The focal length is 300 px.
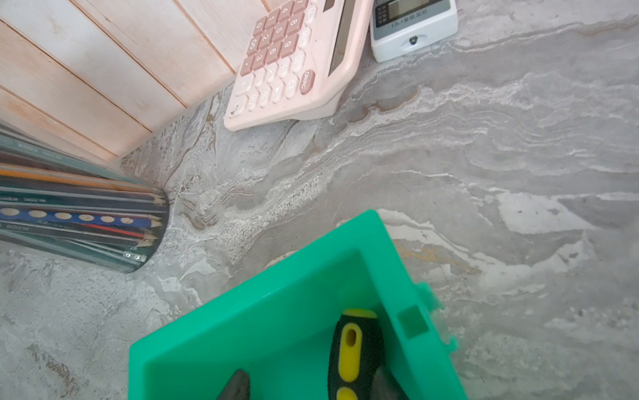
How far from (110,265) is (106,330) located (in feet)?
0.197

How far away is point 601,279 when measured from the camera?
124 mm

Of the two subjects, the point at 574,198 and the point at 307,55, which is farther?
the point at 307,55

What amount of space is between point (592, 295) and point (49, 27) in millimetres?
446

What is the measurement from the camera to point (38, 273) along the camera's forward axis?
0.372 metres

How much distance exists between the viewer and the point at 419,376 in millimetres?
79

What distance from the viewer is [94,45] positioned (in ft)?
0.994

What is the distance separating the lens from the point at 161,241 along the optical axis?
0.909 ft

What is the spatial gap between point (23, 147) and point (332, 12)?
0.223 m

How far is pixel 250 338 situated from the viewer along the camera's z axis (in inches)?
5.46

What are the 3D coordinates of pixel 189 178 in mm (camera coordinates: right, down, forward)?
(-130, -19, 294)

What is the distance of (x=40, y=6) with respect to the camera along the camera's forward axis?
0.272 meters

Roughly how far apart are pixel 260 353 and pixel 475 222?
5.22 inches

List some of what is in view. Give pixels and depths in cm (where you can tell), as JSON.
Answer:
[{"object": "bin", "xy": [226, 318], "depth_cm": 11.7}, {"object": "screwdriver", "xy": [347, 369]}]

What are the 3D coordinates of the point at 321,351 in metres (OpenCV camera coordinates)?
(0.001, 0.078, 0.158)

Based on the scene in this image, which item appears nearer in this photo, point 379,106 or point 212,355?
point 212,355

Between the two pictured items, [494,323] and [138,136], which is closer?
[494,323]

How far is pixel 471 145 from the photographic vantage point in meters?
0.172
